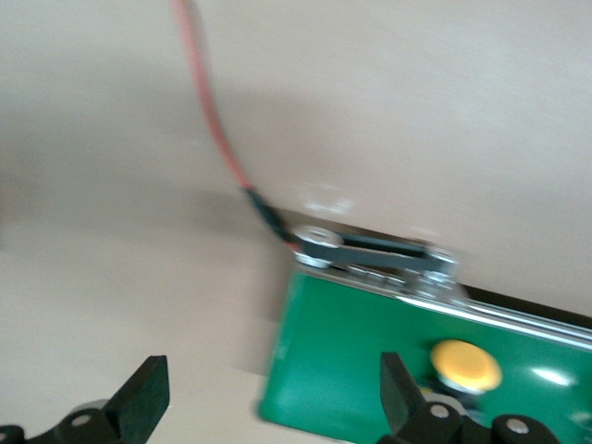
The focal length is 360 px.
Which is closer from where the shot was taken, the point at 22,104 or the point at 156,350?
the point at 22,104

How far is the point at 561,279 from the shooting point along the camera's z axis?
1.018ft

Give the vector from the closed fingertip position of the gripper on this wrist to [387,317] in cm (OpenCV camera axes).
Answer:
(7.4, 0.4, 9.6)

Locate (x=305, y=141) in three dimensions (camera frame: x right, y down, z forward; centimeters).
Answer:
(0.5, -6.7, 28.7)

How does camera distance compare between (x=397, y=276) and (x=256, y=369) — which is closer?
(x=397, y=276)

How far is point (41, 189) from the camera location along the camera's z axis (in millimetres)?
322

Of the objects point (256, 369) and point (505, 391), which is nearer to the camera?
point (505, 391)

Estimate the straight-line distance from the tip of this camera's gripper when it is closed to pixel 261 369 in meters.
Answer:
0.233

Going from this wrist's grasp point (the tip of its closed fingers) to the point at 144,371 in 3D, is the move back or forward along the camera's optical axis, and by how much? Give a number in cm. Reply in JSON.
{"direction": "back", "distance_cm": 3.2}

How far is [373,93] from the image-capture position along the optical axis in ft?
0.884

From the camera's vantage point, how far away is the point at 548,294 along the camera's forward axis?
317 millimetres

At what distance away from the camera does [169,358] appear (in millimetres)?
382

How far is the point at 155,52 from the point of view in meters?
0.271

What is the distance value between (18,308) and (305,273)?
12.89 inches

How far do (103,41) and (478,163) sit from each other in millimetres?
306

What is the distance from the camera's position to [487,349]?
0.860ft

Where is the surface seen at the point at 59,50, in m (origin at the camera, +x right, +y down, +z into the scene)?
(-0.186, -0.137, 0.277)

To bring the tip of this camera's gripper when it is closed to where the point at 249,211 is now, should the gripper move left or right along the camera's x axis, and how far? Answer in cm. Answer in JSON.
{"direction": "left", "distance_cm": 3.3}

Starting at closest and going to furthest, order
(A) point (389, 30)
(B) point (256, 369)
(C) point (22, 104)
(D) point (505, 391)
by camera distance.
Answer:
(A) point (389, 30) < (D) point (505, 391) < (C) point (22, 104) < (B) point (256, 369)

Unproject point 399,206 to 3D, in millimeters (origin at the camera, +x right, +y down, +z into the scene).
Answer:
(84, -16, 299)

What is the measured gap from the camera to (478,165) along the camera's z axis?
0.281 meters

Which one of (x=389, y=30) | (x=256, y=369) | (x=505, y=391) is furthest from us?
(x=256, y=369)

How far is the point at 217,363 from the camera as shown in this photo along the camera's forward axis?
379 mm

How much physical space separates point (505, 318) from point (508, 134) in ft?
0.455

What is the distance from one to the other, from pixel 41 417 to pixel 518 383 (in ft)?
1.711

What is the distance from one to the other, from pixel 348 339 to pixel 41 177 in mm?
301

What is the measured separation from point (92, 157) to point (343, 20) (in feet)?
0.763
